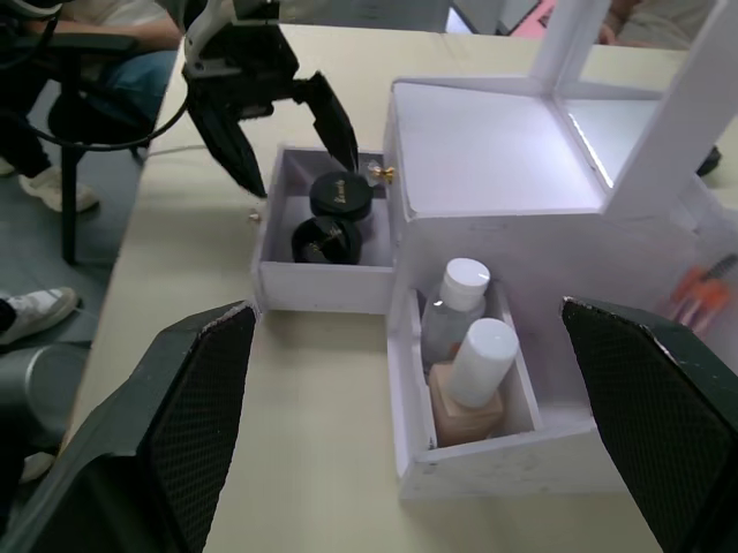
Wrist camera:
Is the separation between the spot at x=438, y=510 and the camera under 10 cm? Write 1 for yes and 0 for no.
0
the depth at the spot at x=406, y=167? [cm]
around 27.9 cm
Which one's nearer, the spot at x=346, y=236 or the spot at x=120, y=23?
the spot at x=346, y=236
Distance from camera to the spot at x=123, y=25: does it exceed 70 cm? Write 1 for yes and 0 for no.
1
